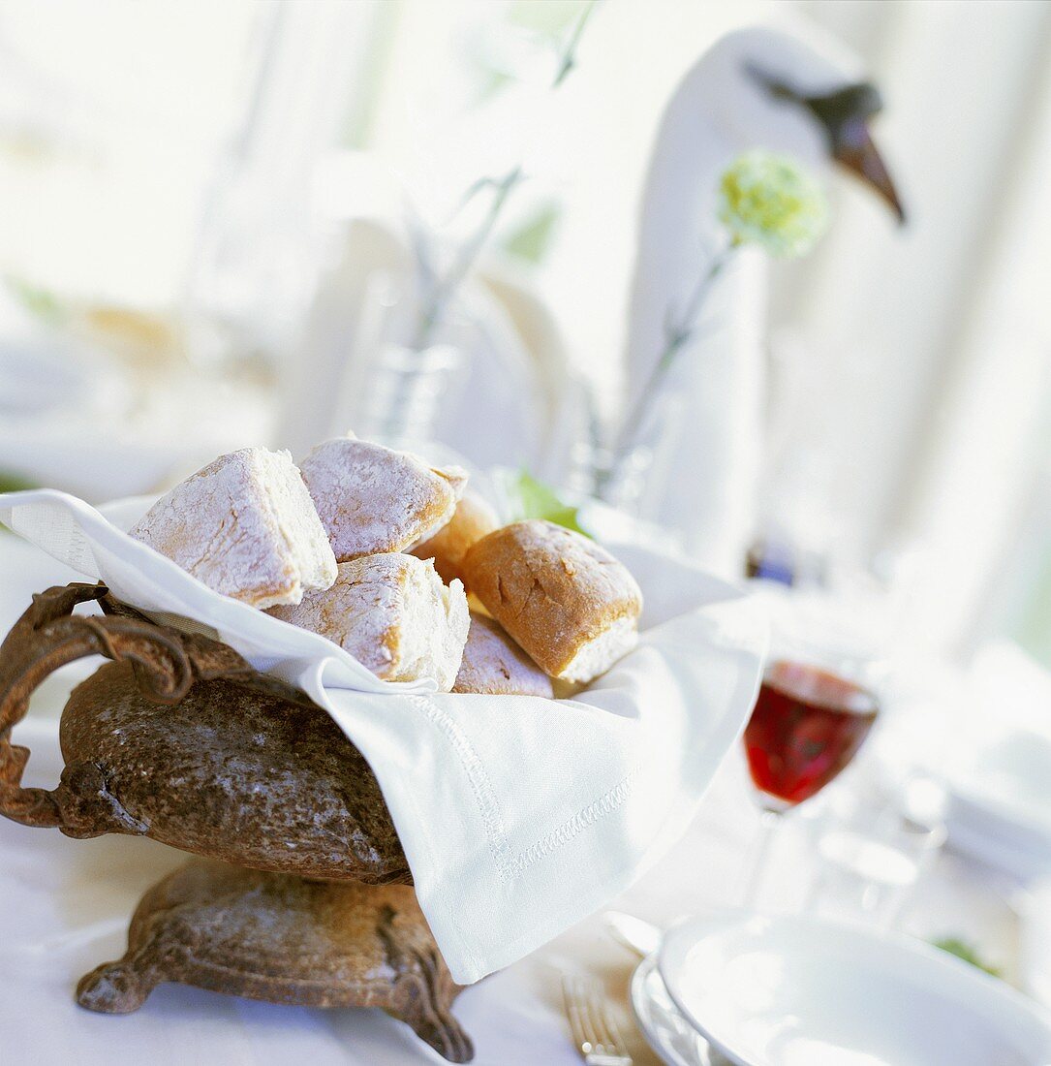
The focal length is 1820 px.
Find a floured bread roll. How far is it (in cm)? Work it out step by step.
Pixel: (243, 529)
Edge pixels: (158, 501), (335, 558)
Size in the image = sqrt((335 - 158)^2 + (558 - 501)^2) = 186 px
Physical size: about 7.6 cm
Depth = focal length * physical size / size in the image = 1820 * 7.6 / 186 = 74.4 cm
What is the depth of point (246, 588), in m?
0.729
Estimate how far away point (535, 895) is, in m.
0.745
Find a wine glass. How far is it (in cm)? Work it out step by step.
Pixel: (805, 727)
Edge pixels: (743, 904), (841, 633)
Size in the image = sqrt((841 - 743)^2 + (904 - 633)^2) = 288 px
Physical size: about 15.1 cm
Depth = focal length * physical size / size in the image = 1820 * 15.1 / 288 = 95.4 cm
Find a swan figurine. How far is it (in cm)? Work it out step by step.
Pixel: (731, 320)
Edge pixels: (680, 542), (778, 30)
Size in the image = sqrt((778 - 680)^2 + (542 - 30)^2) = 521 px
Physical size: about 39.2 cm
Depth = focal length * physical size / size in the image = 1820 * 39.2 / 521 = 136.9 cm
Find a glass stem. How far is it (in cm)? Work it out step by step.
Pixel: (757, 860)
Edge pixels: (744, 908), (772, 810)
Size in the image = sqrt((772 - 744)^2 + (908 - 810)^2) = 102 px
Physical size: about 5.3 cm
Depth = focal length * physical size / size in the image = 1820 * 5.3 / 102 = 94.6 cm
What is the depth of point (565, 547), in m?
0.837
